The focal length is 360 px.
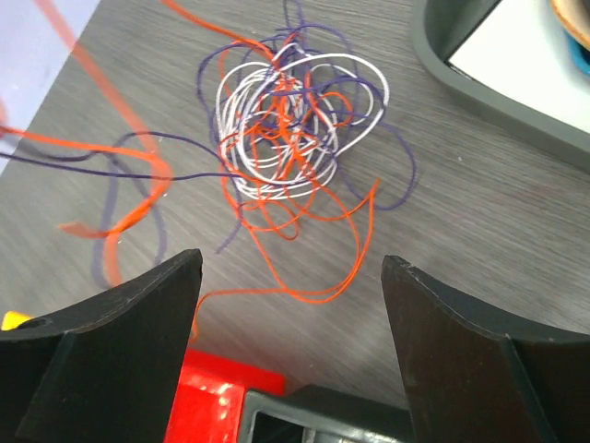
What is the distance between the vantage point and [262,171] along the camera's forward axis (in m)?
0.322

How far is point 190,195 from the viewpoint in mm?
350

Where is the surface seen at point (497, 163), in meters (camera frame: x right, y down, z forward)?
(0.137, -0.039, 0.245)

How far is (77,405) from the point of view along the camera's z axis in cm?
6.8

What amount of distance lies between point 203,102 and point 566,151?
0.310 metres

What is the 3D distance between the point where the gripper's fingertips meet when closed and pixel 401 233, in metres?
0.137

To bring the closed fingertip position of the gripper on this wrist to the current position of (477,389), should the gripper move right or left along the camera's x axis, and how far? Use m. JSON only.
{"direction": "right", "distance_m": 0.039}

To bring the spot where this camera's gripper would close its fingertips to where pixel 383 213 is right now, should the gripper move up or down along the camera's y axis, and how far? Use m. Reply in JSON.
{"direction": "up", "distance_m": 0.023}

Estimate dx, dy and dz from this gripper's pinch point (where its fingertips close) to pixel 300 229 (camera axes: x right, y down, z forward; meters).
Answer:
(0.006, -0.011, 0.145)

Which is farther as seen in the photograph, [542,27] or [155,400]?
[542,27]

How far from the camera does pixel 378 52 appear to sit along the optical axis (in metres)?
0.299

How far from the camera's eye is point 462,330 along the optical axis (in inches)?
3.09

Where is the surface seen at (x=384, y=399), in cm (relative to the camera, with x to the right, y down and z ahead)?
(6.0, 12.1, 24.3)

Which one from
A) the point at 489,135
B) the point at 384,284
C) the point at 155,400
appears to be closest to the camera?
the point at 155,400

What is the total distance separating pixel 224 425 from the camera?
0.202 metres

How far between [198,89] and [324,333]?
0.274 m

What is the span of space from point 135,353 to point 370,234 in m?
0.205

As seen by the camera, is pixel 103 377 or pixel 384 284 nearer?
pixel 103 377

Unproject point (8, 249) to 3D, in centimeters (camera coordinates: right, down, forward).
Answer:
(-36.5, 3.6, 45.3)

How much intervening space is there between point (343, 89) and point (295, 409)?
0.244 meters

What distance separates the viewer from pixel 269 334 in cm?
28.6

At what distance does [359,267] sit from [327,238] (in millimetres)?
34

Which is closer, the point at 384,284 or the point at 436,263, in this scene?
the point at 384,284

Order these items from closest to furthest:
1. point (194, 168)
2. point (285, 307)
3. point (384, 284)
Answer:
point (384, 284) < point (285, 307) < point (194, 168)

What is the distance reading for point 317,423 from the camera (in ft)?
0.591

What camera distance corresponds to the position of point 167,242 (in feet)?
1.147

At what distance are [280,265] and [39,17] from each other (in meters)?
0.518
